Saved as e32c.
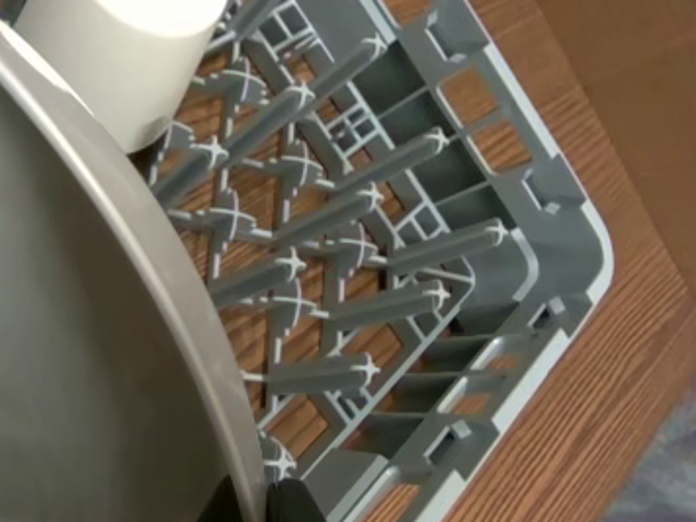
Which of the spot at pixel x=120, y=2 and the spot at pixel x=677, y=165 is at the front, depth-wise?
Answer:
spot at pixel x=120, y=2
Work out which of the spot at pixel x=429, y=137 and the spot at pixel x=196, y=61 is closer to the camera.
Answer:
spot at pixel x=196, y=61
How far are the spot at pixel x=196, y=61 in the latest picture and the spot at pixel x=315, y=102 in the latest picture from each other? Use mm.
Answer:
105
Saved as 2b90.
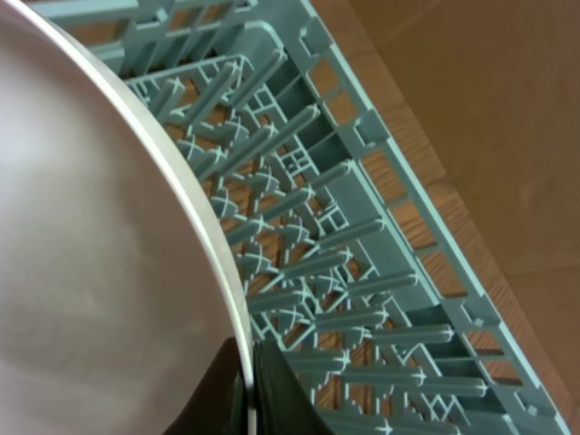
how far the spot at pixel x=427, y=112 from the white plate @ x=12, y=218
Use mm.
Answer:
558
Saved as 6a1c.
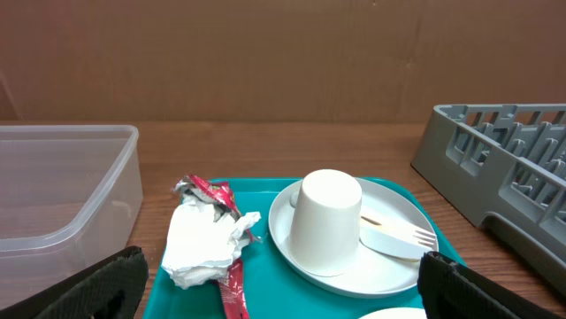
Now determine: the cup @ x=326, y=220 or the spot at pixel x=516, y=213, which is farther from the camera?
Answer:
spot at pixel x=516, y=213
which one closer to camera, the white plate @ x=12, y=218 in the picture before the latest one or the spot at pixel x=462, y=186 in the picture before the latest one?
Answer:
white plate @ x=12, y=218 in the picture before the latest one
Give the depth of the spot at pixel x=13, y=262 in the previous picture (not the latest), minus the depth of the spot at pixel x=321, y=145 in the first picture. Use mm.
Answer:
-253
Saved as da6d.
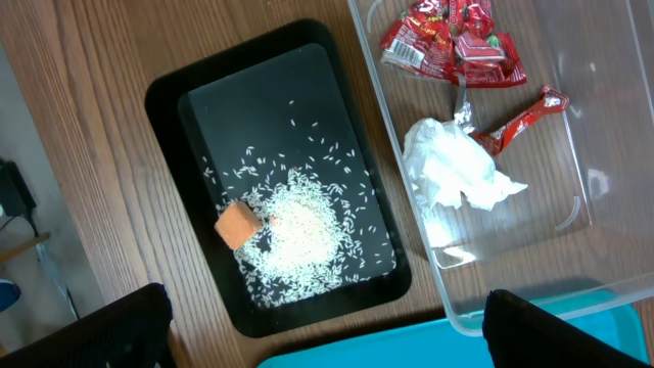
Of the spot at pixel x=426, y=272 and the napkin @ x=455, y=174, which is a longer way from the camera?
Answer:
spot at pixel x=426, y=272
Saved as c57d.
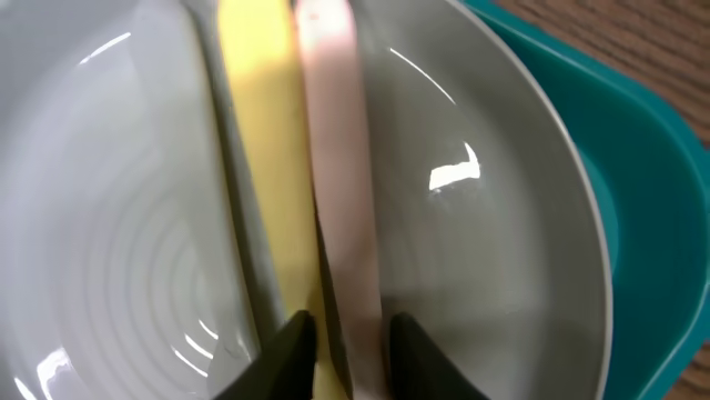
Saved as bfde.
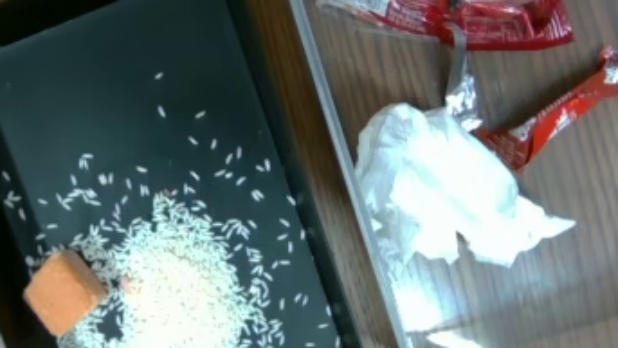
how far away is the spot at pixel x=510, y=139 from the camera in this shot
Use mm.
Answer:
327
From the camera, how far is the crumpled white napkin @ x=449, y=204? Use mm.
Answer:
291
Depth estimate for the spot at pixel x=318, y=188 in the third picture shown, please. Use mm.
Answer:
265
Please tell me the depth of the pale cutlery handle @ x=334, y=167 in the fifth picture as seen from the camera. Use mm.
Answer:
90
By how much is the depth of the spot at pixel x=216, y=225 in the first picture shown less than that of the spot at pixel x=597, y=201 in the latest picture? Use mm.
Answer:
49
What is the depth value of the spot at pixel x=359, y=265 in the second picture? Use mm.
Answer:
419
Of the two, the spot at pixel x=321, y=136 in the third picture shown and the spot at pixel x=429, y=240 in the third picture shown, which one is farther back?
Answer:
spot at pixel x=321, y=136 in the third picture shown
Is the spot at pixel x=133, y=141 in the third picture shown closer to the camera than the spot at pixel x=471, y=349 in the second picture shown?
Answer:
yes
